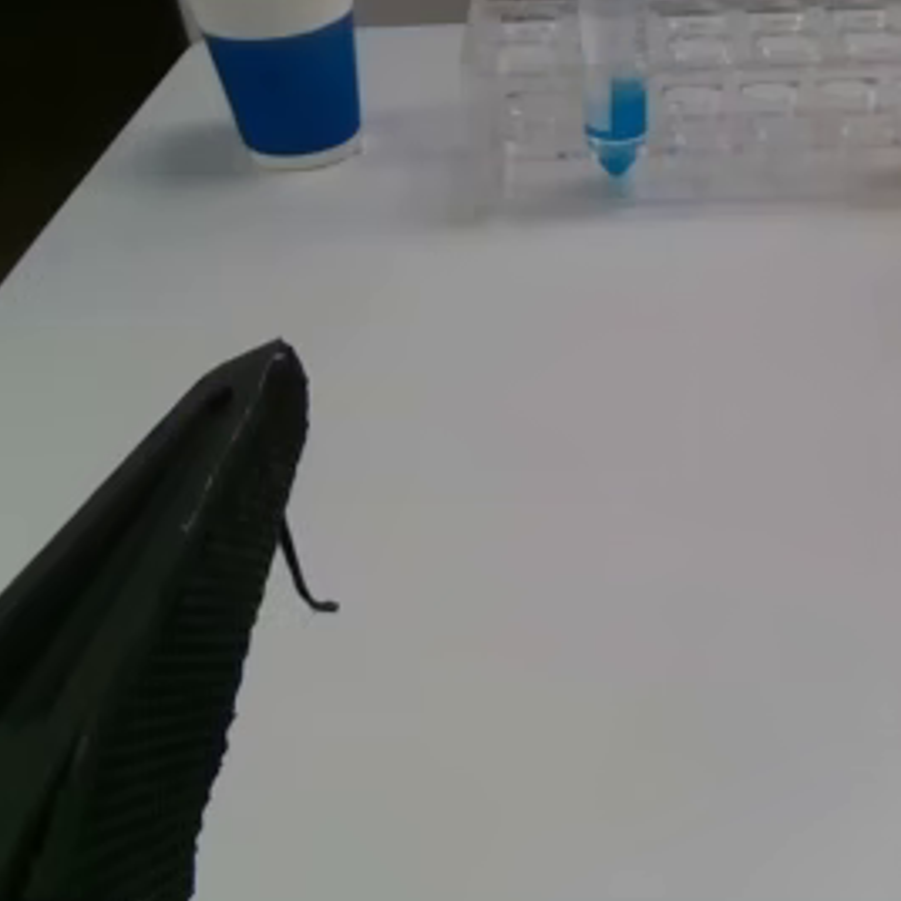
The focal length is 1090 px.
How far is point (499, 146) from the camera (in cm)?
48.1
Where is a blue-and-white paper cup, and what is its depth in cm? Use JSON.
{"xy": [267, 62], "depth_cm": 48.8}
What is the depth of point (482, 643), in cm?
30.7
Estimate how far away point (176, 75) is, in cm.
61.3
